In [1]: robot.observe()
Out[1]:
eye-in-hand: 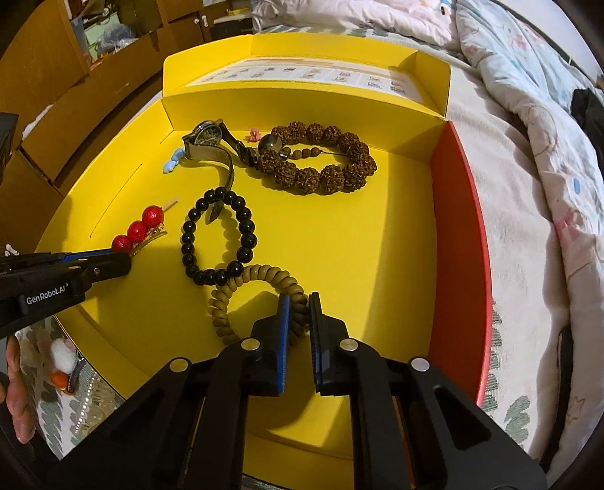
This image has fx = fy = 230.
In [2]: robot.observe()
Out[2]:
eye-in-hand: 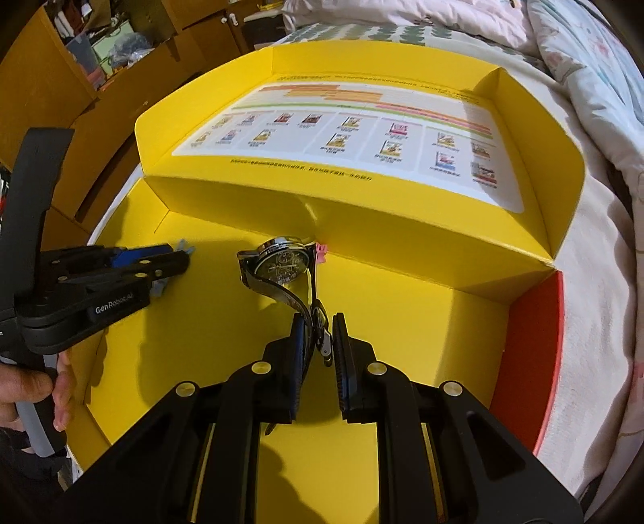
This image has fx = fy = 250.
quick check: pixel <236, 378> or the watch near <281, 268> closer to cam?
pixel <236, 378>
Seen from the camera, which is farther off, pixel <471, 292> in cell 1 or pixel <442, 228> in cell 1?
pixel <442, 228> in cell 1
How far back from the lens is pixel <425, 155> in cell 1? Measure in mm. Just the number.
192
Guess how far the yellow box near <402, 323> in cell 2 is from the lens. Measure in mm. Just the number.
138
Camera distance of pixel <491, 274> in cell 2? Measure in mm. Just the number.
115
